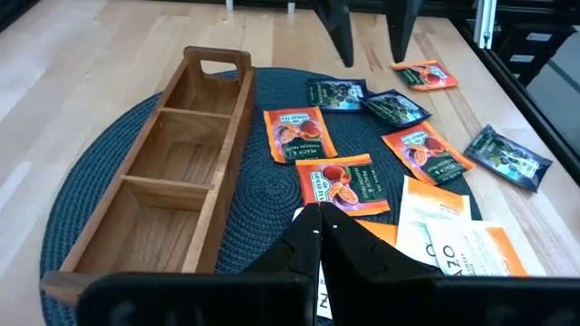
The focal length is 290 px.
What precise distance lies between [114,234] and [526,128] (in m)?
0.442

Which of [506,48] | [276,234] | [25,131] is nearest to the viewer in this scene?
[276,234]

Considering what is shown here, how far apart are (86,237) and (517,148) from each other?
408mm

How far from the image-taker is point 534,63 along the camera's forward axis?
590mm

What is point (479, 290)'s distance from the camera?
34mm

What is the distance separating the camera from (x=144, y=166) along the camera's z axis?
0.747ft

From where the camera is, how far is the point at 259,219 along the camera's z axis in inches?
9.85

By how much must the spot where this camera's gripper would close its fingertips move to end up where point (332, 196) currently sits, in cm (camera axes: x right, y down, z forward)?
(2.6, 0.9, 15.6)

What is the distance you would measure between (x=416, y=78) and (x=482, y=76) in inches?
4.22

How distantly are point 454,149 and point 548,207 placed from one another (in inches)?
3.90

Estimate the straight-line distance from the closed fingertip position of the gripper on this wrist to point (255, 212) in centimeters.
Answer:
15.2

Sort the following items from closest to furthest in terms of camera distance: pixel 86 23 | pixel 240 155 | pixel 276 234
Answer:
1. pixel 276 234
2. pixel 240 155
3. pixel 86 23

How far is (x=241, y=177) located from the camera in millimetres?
275

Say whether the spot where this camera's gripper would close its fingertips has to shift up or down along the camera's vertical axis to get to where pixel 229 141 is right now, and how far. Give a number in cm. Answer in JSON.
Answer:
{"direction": "up", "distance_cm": 3.8}

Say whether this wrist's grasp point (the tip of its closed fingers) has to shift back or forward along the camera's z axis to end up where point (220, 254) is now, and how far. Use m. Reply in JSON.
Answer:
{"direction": "forward", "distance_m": 0.119}

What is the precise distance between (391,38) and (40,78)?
40.2 centimetres

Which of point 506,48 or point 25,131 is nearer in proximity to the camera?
point 25,131

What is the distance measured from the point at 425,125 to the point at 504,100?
14.2cm

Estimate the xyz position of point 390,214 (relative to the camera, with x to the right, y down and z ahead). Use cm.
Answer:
(8.6, 4.3, 25.9)

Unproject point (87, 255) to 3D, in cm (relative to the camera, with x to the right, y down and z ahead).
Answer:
(-12.4, 5.5, 17.6)

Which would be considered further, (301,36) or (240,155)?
(301,36)

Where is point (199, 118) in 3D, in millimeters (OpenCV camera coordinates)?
(-76, -39, 241)

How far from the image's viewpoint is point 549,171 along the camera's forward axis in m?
0.310

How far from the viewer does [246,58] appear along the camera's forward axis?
27.4 cm

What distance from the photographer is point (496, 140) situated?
32.8 centimetres

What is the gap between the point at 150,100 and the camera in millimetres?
336

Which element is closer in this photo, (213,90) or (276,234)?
(276,234)
